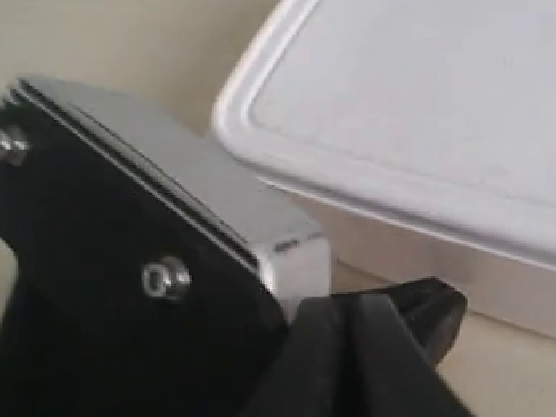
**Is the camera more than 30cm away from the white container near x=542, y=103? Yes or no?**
No

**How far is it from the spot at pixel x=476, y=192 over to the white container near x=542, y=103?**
~3.8cm

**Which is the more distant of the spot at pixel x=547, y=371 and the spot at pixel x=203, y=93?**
The spot at pixel x=203, y=93

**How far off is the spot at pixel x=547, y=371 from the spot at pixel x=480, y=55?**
~10.6cm

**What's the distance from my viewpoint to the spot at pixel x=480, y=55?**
~26.1cm

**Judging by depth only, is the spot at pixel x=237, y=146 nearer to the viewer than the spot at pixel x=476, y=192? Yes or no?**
No

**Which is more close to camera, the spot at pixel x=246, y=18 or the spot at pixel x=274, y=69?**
The spot at pixel x=274, y=69

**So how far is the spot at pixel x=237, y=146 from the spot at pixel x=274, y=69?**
~3.9cm

